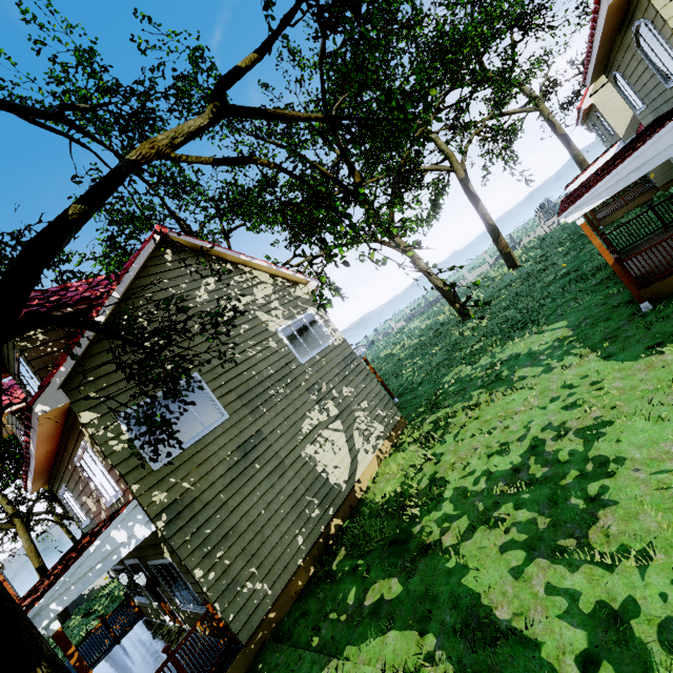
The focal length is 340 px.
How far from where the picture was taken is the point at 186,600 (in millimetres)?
7703

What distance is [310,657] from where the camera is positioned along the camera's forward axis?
18.3 ft

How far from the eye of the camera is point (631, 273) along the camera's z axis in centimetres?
955

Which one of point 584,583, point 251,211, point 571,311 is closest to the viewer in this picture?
point 584,583

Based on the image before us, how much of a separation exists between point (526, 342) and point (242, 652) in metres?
11.7

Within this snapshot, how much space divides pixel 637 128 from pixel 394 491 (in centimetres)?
2211

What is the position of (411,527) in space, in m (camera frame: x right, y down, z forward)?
(1.55, 3.94, 6.94)

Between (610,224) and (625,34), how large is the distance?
1370cm

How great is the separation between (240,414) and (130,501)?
287 cm

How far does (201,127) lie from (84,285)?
7.40 metres

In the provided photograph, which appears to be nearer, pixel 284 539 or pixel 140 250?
pixel 284 539

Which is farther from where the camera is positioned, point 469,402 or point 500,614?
point 469,402

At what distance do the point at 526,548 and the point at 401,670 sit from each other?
2322 mm

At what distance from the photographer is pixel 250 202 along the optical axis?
3306 cm

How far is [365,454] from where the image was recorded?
1057 cm

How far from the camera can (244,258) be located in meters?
11.0

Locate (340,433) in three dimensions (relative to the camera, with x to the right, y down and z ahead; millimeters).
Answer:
(113, 2985, 10328)

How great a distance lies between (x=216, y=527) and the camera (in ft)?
23.4

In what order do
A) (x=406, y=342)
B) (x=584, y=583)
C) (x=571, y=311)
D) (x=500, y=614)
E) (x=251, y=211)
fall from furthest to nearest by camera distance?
(x=251, y=211) > (x=406, y=342) > (x=571, y=311) > (x=500, y=614) > (x=584, y=583)

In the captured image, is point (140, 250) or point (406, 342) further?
point (406, 342)

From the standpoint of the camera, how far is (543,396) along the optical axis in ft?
26.3

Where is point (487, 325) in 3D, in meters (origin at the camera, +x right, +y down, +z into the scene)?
(7.78, -0.57, 17.34)

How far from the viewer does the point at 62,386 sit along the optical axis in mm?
6629
